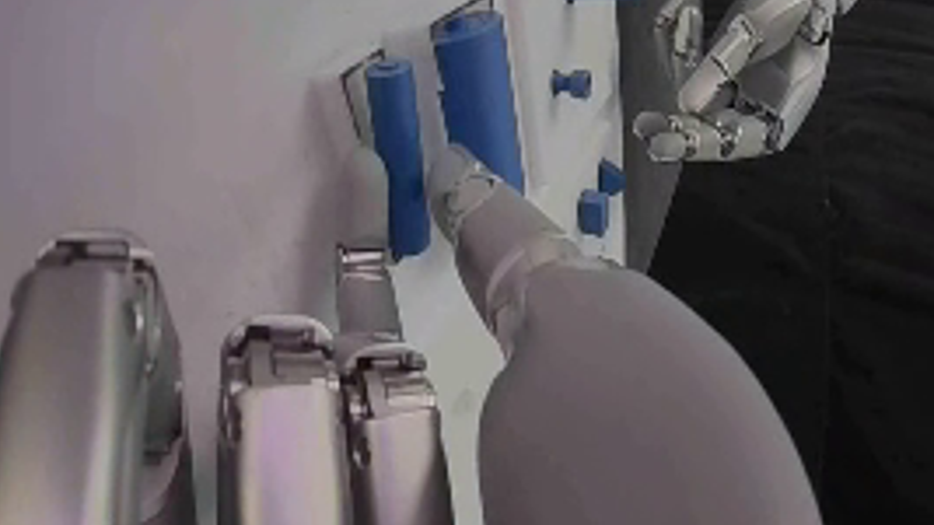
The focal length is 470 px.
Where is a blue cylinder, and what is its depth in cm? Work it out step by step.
Pixel: (480, 113)
Endpoints: (442, 108), (511, 99)
Size in pixels = √((511 − 442)² + (108 − 99)²) = 70 px
Physical size ≈ 2.4 cm
Distance from the camera = focal length × physical size ÷ size in pixels = 470 × 2.4 ÷ 70 = 16.1 cm
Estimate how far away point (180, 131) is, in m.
0.103
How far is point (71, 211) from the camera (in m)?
0.085
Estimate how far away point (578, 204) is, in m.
0.298
